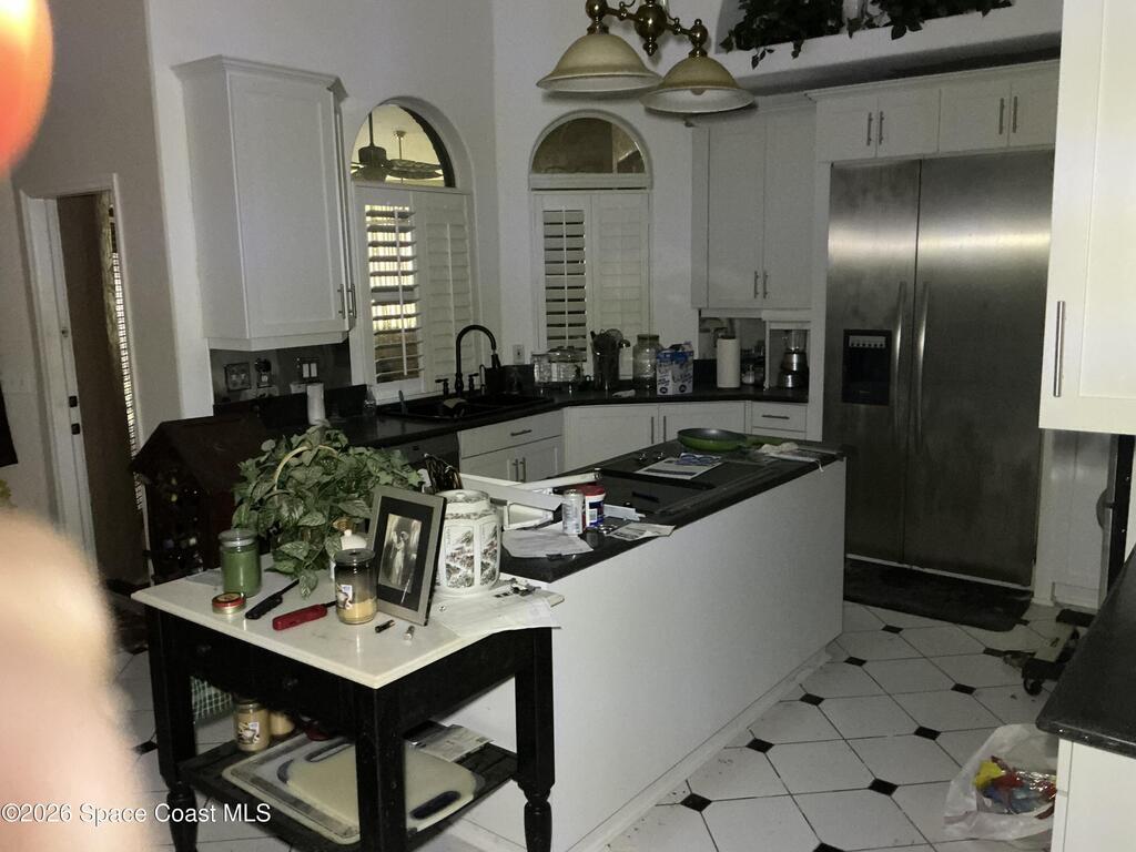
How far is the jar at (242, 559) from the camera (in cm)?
233.6
